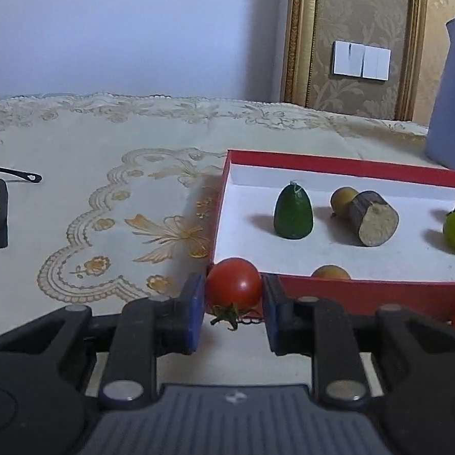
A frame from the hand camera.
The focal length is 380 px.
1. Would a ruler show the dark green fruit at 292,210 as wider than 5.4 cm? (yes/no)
no
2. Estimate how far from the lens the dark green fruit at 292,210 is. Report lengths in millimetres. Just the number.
277
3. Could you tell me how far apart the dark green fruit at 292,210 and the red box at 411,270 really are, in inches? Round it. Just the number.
4
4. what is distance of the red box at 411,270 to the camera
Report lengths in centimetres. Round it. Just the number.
25
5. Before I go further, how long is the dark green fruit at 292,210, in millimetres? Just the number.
43
